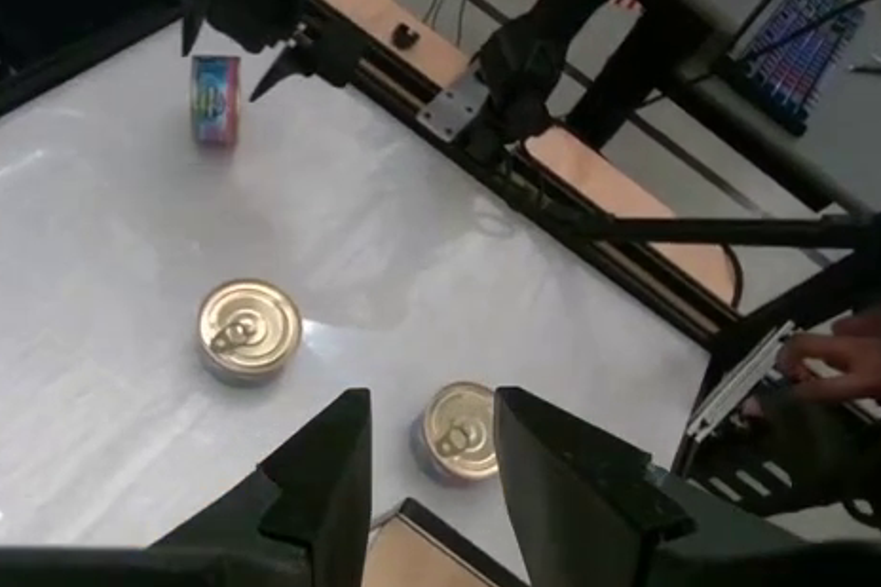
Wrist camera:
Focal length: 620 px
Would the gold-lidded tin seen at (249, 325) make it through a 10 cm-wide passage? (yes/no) Yes.
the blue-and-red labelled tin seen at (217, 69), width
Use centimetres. Approx. 4.5 cm.
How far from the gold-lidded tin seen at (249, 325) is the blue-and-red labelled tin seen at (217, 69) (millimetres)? Approx. 250 mm.
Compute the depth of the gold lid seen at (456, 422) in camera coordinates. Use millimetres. Approx. 522 mm.
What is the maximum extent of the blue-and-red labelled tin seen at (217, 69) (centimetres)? Approx. 8.3 cm.
